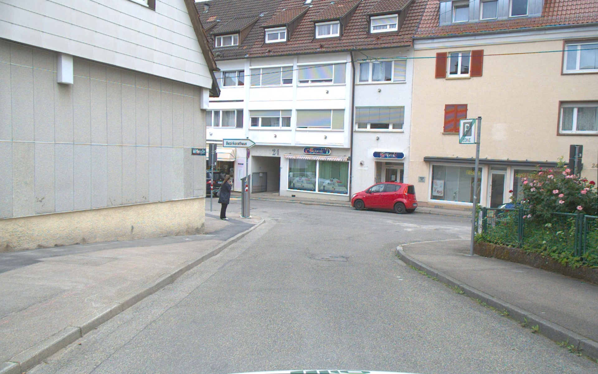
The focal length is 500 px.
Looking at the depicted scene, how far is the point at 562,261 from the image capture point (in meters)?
8.82

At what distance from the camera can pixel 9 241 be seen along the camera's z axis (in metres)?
8.67

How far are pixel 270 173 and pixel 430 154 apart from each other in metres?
13.4

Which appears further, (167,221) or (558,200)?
(167,221)

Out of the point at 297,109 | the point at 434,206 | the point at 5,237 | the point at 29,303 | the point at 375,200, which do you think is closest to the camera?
the point at 29,303

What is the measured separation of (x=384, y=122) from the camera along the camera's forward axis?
3079 centimetres

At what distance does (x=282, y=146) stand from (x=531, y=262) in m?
25.5

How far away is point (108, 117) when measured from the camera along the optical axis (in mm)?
10494

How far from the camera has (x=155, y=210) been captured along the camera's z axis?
11941 millimetres

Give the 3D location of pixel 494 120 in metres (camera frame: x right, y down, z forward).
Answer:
(10.37, -3.28, 27.32)

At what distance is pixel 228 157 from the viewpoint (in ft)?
119

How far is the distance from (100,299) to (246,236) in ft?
30.5

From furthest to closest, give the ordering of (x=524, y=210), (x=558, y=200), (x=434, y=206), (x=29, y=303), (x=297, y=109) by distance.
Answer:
(x=297, y=109) → (x=434, y=206) → (x=524, y=210) → (x=558, y=200) → (x=29, y=303)

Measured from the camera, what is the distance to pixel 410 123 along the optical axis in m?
29.9

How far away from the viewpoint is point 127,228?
11.1 m

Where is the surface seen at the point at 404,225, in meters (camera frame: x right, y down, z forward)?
(4.29, 1.68, 21.39)

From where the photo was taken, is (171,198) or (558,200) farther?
(171,198)

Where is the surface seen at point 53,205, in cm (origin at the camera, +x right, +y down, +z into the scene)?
(-467, 39, 936)

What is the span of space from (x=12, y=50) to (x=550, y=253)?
33.1 feet

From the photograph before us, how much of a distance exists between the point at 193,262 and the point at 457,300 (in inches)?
181

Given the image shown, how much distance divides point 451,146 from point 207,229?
1750 centimetres

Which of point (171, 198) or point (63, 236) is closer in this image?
point (63, 236)

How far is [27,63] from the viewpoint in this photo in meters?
8.76
